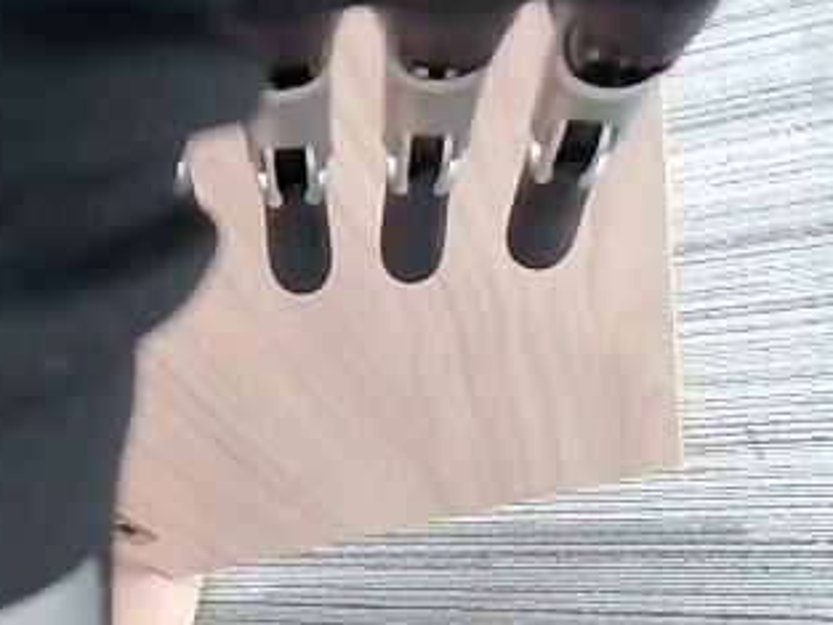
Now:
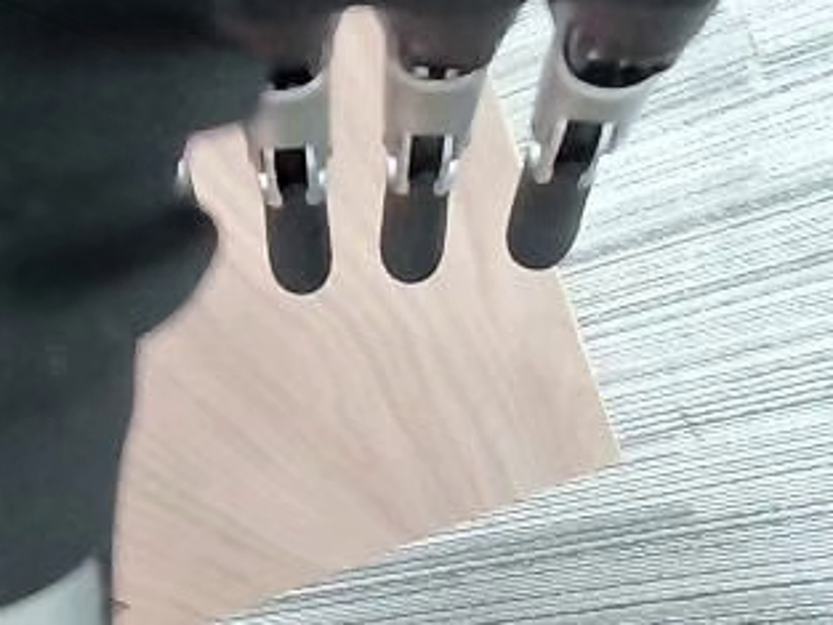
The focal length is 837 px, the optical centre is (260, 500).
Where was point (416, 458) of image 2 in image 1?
[476, 433]
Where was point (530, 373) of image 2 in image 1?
[614, 362]
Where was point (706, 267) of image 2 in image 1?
[795, 281]
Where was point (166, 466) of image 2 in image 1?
[224, 402]
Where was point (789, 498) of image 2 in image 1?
out of view
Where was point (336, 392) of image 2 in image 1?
[414, 350]
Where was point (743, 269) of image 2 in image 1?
out of view
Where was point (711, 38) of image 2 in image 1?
out of view
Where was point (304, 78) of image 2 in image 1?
on the gripper
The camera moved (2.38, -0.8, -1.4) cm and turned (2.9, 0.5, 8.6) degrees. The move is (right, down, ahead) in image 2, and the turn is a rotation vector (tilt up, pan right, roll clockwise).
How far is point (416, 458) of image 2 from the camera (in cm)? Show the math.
In image 1: (476, 433)
Lens distortion: small
Without the rotation = (476, 433) rotated by (-2.9, -0.5, -8.6) degrees = (458, 445)
Shift in x = 458 - 416 = 42 px
Pixels from centre = 458 - 260 = 198 px
Depth = (focal length * move right - pixels from centre * move ahead) / shift = (837 * 2.38 - 198 * (-1.4)) / 42 = (1992.06 - (-277.2)) / 42 = 2269.26 / 42 = 54.0 cm
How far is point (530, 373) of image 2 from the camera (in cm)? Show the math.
In image 1: (614, 362)
Lens distortion: small
Without the rotation = (614, 362) rotated by (-2.9, -0.5, -8.6) degrees = (581, 355)
Shift in x = 581 - 530 = 51 px
Pixels from centre = 581 - 260 = 321 px
Depth = (focal length * move right - pixels from centre * move ahead) / shift = (837 * 2.38 - 321 * (-1.4)) / 51 = (1992.06 - (-449.4)) / 51 = 2441.46 / 51 = 47.9 cm
